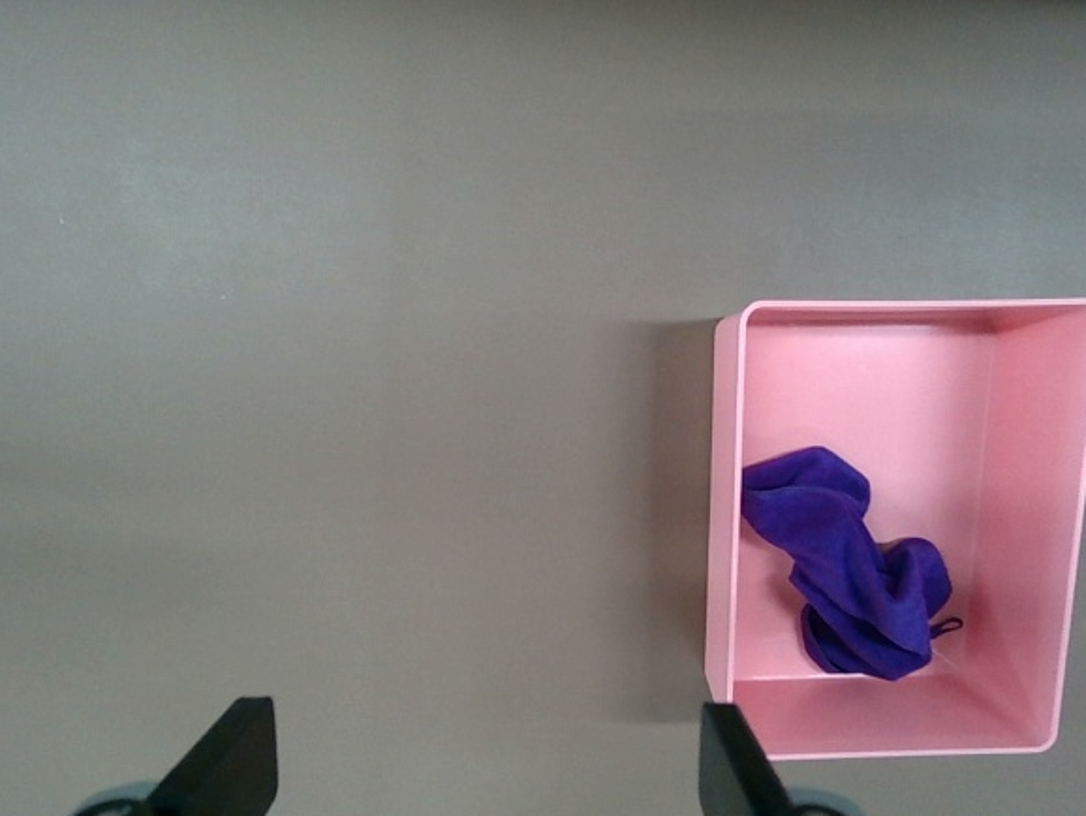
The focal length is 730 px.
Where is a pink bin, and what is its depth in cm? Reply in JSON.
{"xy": [716, 508], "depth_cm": 55.2}
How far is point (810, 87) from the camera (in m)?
0.530
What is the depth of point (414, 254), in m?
0.545
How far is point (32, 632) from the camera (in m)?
0.591
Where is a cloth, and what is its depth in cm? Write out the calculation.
Pixel: (848, 563)
Opposite edges: (801, 449), (908, 673)
Span in pixels = sqrt((908 - 801)^2 + (673 - 449)^2) = 248 px
Physical span: about 19.5 cm
Depth = focal length * physical span / span in pixels = 730 * 19.5 / 248 = 57.4 cm
